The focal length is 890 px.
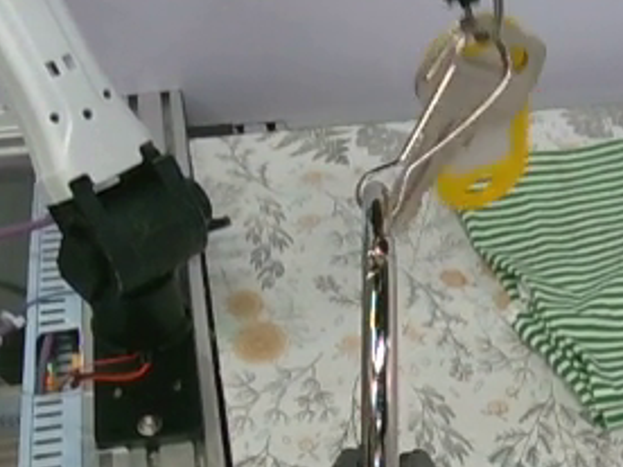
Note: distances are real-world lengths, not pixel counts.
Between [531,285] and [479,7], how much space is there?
1.655ft

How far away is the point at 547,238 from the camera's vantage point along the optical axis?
27.65 inches

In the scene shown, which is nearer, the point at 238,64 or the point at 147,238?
the point at 147,238

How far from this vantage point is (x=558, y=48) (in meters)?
0.903

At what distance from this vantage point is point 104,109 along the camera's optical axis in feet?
1.758

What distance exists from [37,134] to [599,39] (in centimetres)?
59.9

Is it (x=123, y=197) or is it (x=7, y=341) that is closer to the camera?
(x=123, y=197)

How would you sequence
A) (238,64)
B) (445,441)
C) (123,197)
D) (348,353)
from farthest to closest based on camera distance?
(238,64)
(348,353)
(445,441)
(123,197)

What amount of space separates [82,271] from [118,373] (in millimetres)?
91

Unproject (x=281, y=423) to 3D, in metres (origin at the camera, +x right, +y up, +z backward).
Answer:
(-0.020, -0.127, -0.587)

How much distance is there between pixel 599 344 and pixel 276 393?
0.230 m

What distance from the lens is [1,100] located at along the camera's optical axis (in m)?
0.853

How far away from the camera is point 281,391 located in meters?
0.607

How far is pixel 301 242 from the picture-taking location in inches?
28.30

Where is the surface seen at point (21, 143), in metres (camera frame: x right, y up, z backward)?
(-0.255, 0.077, -0.824)

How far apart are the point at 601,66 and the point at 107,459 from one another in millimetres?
645

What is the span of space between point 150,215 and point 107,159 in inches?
1.58

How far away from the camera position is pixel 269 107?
2.945 ft

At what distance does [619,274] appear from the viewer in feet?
2.196

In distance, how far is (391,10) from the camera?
849 millimetres

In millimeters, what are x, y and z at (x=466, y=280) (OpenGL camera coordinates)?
(121, -37, -686)

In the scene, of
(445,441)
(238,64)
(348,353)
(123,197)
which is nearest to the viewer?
(123,197)
